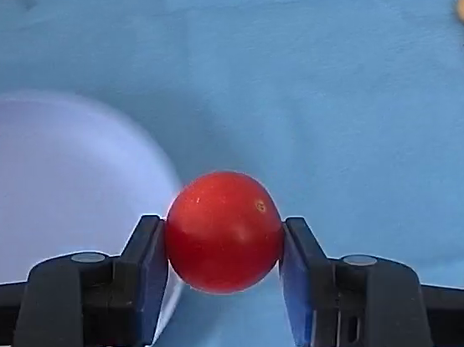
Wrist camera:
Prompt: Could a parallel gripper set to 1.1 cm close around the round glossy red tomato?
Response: Nope.

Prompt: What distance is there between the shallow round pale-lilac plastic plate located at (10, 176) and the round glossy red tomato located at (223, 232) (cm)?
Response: About 26.4 cm.

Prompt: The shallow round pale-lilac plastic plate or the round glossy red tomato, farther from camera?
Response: The shallow round pale-lilac plastic plate, I'd say.

